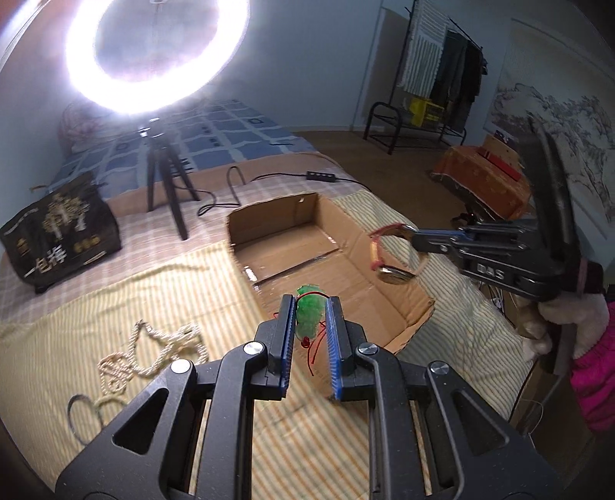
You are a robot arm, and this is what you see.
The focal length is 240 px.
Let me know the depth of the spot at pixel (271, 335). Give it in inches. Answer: 3.5 in
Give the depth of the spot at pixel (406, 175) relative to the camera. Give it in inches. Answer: 60.3 in
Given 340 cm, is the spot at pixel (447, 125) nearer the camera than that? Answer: yes
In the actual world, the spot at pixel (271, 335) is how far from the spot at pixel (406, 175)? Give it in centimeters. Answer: 169.0 cm
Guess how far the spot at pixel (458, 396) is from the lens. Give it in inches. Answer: 2.0 in
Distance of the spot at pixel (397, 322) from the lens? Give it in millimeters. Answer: 297 mm
